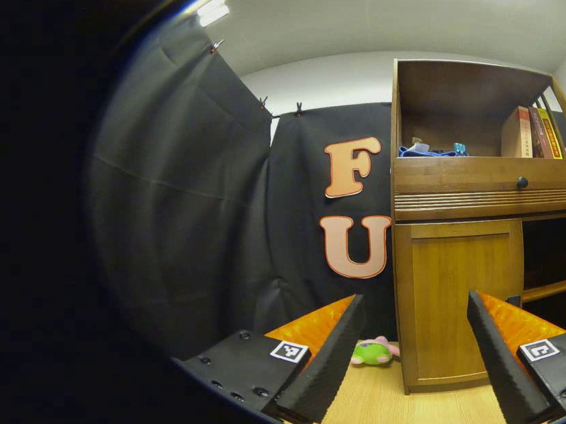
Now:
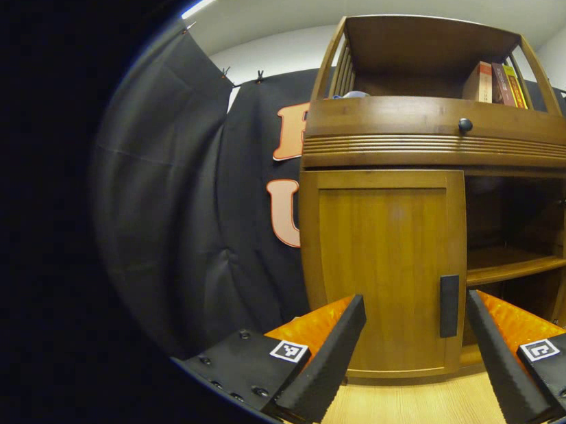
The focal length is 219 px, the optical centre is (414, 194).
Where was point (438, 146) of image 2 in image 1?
[502, 201]
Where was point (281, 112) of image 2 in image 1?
[328, 149]
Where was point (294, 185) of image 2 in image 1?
[350, 222]
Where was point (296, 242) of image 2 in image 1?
[352, 273]
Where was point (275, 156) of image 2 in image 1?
[328, 193]
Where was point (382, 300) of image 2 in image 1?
[459, 321]
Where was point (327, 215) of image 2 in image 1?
[420, 259]
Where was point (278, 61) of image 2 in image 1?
[313, 92]
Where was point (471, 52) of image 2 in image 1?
[507, 95]
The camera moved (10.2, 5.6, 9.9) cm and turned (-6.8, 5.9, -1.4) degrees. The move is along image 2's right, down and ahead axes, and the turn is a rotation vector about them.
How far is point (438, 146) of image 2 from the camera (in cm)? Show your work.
In image 1: (502, 201)
Lens distortion: too large to triangulate
Depth ≈ 35.3 cm
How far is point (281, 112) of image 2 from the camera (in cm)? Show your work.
In image 1: (328, 149)
Lens distortion: too large to triangulate
Depth ≈ 81.9 cm
